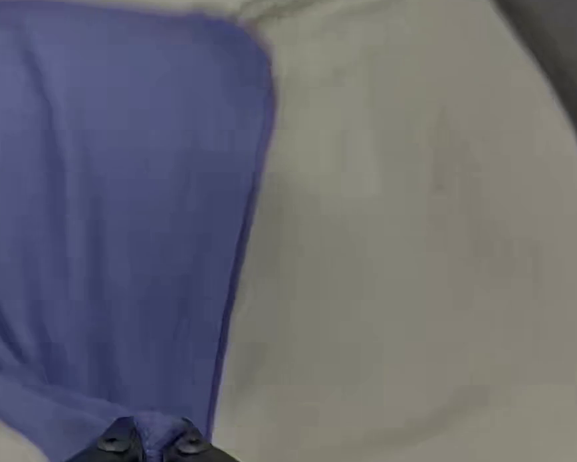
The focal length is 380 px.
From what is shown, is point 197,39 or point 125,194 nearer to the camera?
point 125,194

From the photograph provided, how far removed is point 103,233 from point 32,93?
14.7cm

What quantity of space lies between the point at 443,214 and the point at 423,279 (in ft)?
0.228

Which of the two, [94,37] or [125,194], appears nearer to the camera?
[125,194]

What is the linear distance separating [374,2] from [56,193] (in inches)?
19.20

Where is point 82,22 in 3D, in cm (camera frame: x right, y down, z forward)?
(-18.4, -21.5, 30.0)

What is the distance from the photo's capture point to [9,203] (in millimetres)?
214

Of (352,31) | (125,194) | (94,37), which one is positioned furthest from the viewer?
(352,31)

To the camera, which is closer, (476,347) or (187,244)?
(187,244)

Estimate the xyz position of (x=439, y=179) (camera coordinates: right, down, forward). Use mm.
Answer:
(143, -47, 343)

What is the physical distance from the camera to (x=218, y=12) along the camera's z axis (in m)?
0.362

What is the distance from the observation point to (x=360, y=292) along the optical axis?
26.5cm

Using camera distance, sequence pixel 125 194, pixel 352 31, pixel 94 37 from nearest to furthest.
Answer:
pixel 125 194 → pixel 94 37 → pixel 352 31

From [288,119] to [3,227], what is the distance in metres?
0.240

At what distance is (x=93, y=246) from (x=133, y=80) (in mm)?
152

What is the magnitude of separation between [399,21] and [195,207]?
41.7 cm

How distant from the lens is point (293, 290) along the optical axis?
0.251 m

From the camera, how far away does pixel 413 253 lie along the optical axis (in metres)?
0.294

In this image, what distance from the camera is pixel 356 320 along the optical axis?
0.259 meters

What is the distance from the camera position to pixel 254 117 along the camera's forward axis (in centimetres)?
30.5

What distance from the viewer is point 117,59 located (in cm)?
28.9

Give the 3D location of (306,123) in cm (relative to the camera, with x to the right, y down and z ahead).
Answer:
(1.9, -9.0, 32.0)

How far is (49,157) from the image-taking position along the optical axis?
235mm
